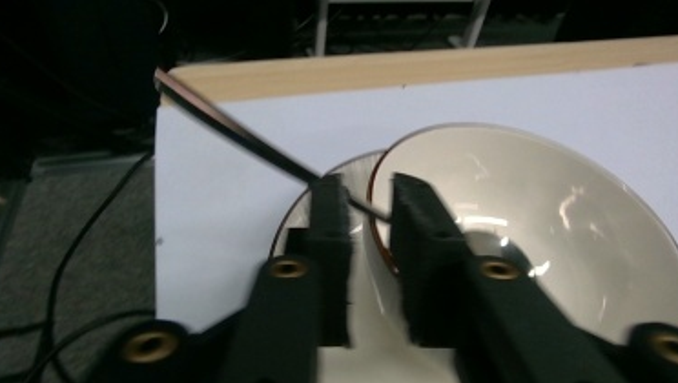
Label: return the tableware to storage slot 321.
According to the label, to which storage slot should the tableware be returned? The tableware should be returned to storage slot 321.
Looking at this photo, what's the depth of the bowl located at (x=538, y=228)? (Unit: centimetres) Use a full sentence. Judging by eye, the bowl located at (x=538, y=228) is 18.7 centimetres from the camera.
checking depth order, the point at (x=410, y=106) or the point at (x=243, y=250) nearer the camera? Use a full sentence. Between the point at (x=410, y=106) and the point at (x=243, y=250), the one that comes first in depth is the point at (x=243, y=250).
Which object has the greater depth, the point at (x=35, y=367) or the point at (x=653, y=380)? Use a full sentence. Of the point at (x=35, y=367) and the point at (x=653, y=380), the more distant from the viewpoint is the point at (x=35, y=367).
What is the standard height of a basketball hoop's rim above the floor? The rim of a standard basketball hoop is 10 feet, or about 3.05 metres, above the floor.
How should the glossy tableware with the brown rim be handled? Gently, to avoid chipping it
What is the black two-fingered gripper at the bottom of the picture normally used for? It is normally used for grasping and moving objects.
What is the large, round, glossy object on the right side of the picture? A cream-coloured bowl
